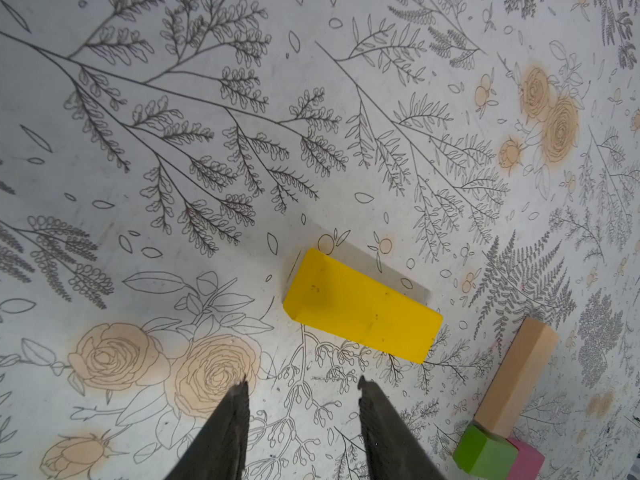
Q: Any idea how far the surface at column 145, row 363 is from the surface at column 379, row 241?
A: Around 0.118 m.
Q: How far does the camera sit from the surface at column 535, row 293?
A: I'd say 0.230 m.
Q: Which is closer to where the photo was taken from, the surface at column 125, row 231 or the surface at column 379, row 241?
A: The surface at column 125, row 231 sits closer.
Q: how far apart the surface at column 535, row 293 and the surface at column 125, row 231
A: roughly 0.281 m
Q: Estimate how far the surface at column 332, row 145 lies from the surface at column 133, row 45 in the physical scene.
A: They're about 0.078 m apart.
